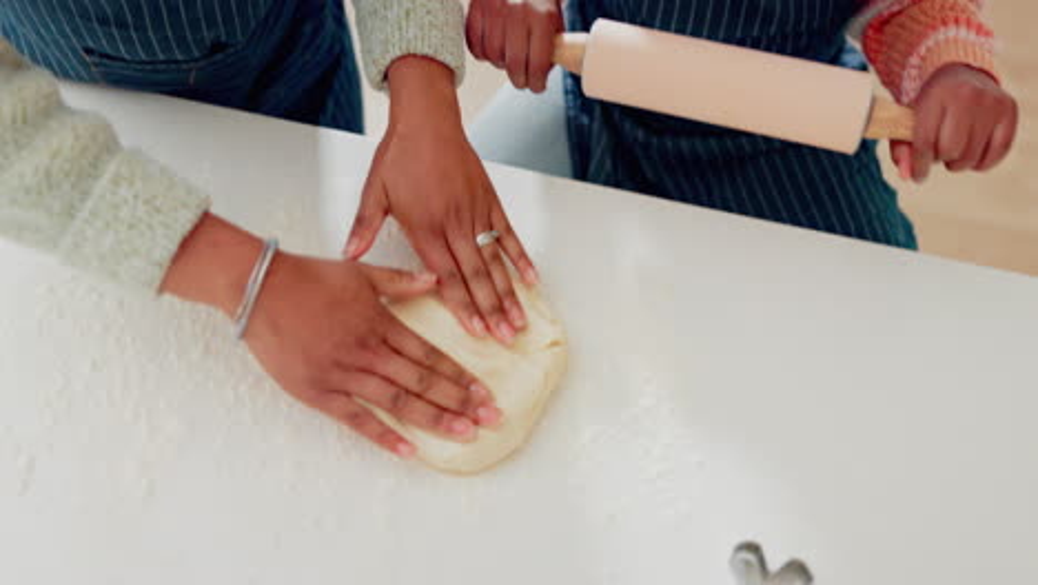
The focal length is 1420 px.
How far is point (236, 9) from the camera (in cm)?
105.1
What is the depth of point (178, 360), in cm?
91.8
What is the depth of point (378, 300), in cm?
91.6
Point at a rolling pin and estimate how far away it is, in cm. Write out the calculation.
Location: (733, 87)
Endpoints: (555, 47), (914, 122)
Size in pixels = √((914 − 555)² + (122 − 47)²) = 367 px
Real size ≈ 25.0 cm
Distance = focal length × real size / size in pixels = 1420 × 25.0 / 367 = 96.7 cm
